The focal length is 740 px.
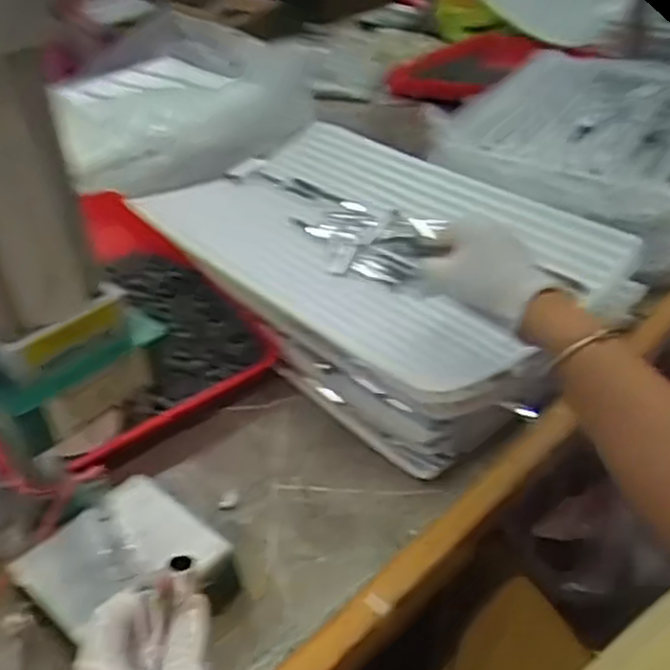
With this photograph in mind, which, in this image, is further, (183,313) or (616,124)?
(616,124)

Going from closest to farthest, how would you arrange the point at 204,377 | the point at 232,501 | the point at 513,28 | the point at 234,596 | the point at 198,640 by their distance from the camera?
the point at 198,640
the point at 234,596
the point at 232,501
the point at 204,377
the point at 513,28

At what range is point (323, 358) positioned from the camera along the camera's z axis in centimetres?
74.3

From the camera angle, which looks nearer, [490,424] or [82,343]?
[82,343]

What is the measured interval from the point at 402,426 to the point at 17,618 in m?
0.353

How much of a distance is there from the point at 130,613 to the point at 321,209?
596mm

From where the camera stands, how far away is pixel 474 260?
0.580m

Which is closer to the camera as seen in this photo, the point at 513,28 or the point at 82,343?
the point at 82,343

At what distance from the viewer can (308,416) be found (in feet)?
2.457

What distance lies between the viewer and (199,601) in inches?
16.45

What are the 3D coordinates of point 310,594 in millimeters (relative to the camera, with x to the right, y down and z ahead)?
(-20, 204, 582)

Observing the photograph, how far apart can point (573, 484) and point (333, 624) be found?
0.576 metres

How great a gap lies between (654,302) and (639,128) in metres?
0.275

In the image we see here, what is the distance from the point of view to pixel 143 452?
28.25 inches

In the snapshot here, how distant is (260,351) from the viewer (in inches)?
31.13

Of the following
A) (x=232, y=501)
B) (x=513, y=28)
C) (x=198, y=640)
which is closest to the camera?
(x=198, y=640)

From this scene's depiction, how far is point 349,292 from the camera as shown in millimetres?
770

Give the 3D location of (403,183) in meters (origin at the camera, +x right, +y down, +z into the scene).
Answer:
(0.085, -0.190, 0.933)

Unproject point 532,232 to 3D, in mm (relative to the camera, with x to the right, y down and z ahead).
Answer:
(222, -115, 835)

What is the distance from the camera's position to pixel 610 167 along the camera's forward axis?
93.4 centimetres

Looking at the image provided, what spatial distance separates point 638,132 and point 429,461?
60.0 cm

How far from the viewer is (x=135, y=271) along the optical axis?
89.2cm

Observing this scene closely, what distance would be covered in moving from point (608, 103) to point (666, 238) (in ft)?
0.936
